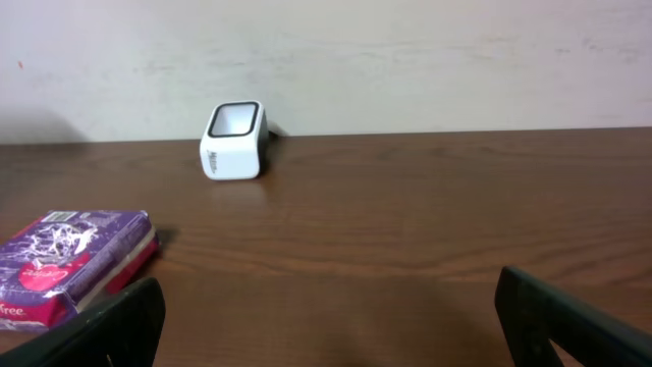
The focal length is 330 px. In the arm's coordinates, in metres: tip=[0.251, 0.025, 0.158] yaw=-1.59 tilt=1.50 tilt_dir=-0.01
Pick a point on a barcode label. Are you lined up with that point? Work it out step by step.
Barcode label: pixel (57, 215)
Spot straight below the gripper: below the image
Gap right in the image ~ -0.298 m
Gap up in the image ~ 0.222 m
Image right, in the arm's axes = (cos(yaw), sin(yaw)) = (cos(-1.59), sin(-1.59)) = (-0.019, -1.000)
Image up, in the arm's axes = (-sin(yaw), cos(yaw)) = (1.000, -0.019)
Move = gap right * image right + gap up * image up = -0.298 * (-0.019, -1.000) + 0.222 * (1.000, -0.019) = (0.228, 0.294) m
New position = tip + move = (0.251, 0.025) + (0.228, 0.294) = (0.479, 0.319) m
Distance to move = sqrt(0.228**2 + 0.294**2) = 0.372 m
Lined up (within 0.02 m)? 0.372 >= 0.02, so no
